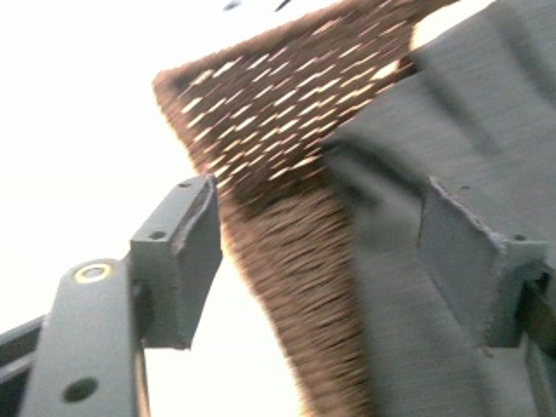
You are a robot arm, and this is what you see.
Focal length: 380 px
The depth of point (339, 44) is 20.5 cm.
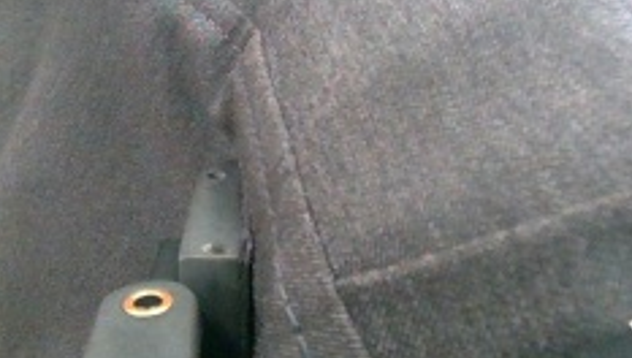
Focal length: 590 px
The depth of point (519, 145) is 6.2 cm.
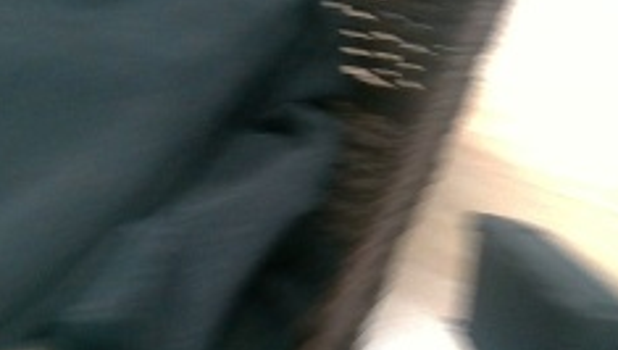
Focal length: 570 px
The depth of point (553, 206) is 26.5 cm.
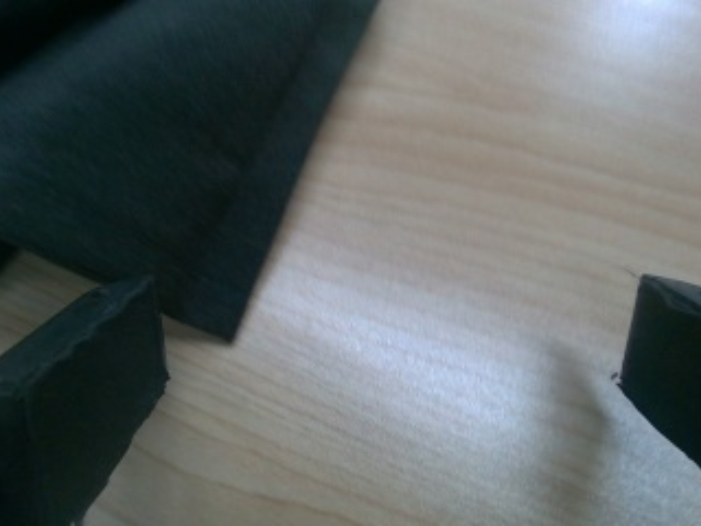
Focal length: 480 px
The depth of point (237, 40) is 11.5 cm.
